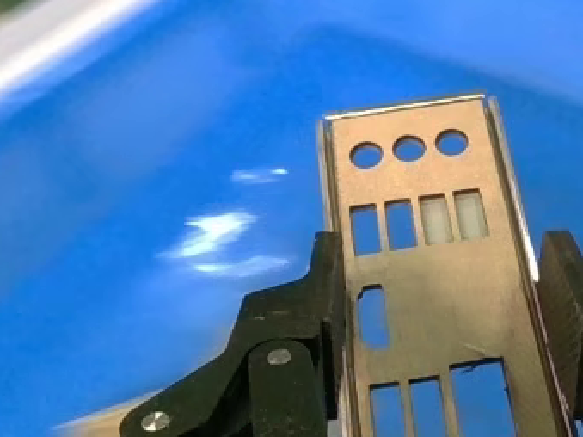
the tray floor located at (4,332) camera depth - 30.4 centimetres.
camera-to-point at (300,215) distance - 33.5 centimetres.
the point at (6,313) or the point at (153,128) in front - The point at (6,313).
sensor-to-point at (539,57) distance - 35.7 centimetres.
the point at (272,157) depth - 36.2 centimetres.
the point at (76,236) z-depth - 33.5 centimetres.
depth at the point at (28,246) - 33.3 centimetres.
